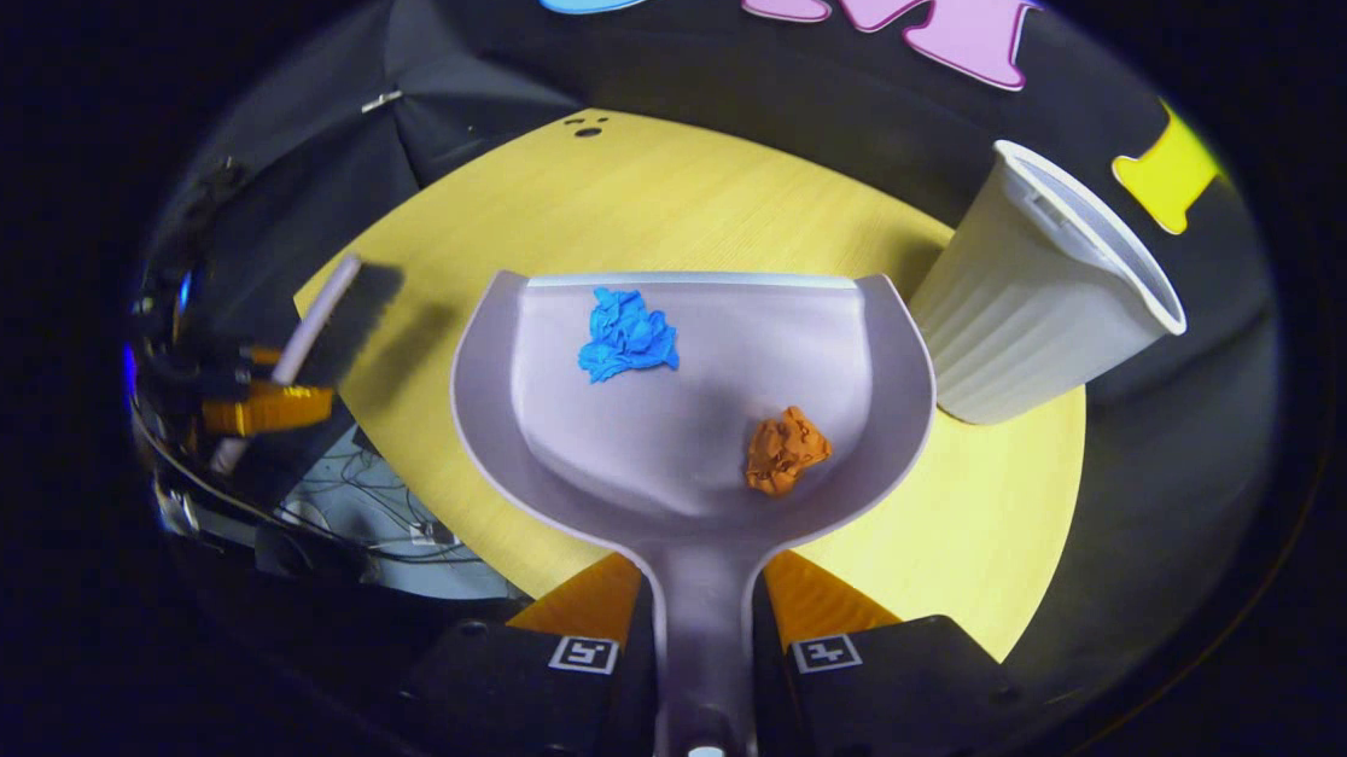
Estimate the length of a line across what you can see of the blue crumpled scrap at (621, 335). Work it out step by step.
Physical size: about 4.4 cm
Edge pixels: (588, 335), (676, 335)
Size in the image = 676 - 588 = 88 px
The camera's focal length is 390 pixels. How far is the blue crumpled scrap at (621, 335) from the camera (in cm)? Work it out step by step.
Distance = focal length * physical size / size in the image = 390 * 4.4 / 88 = 19.5 cm
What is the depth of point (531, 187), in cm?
40.9
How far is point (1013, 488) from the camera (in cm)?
23.3
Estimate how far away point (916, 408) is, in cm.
14.0
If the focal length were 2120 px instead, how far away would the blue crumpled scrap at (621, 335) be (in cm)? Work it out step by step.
Distance = focal length * physical size / size in the image = 2120 * 4.4 / 88 = 106.0 cm
